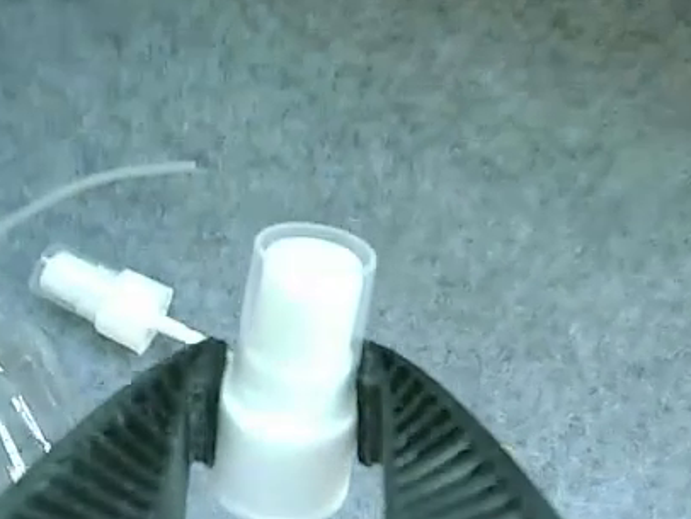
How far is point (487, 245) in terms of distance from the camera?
10.85 inches

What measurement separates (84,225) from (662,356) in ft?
0.684

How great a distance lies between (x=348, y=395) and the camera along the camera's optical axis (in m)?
0.124

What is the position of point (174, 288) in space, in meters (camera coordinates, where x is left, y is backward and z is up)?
(0.058, -0.259, -0.010)

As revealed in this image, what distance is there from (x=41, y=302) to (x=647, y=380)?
8.35 inches

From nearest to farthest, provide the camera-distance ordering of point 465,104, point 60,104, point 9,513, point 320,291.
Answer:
point 9,513 < point 320,291 < point 60,104 < point 465,104

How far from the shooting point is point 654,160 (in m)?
0.286

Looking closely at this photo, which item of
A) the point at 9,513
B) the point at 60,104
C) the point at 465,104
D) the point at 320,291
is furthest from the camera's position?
the point at 465,104

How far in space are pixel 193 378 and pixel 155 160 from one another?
15.7 centimetres

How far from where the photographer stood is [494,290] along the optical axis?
0.275 meters

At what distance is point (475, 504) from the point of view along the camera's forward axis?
0.093 m

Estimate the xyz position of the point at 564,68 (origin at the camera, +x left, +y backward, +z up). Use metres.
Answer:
(-0.080, -0.284, 0.070)

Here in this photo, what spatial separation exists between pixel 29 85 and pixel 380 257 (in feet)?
0.440

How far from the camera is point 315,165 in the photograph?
0.269 m

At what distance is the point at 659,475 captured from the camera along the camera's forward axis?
0.915 feet

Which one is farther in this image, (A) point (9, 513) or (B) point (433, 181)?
(B) point (433, 181)

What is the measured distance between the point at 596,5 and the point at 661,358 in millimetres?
131

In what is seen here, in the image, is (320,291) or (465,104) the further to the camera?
(465,104)

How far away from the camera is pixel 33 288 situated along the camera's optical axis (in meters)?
0.246

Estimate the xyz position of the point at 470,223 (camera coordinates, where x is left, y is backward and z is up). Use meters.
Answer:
(-0.045, -0.275, 0.013)

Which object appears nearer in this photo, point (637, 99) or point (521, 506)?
point (521, 506)

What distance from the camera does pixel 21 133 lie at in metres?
0.255
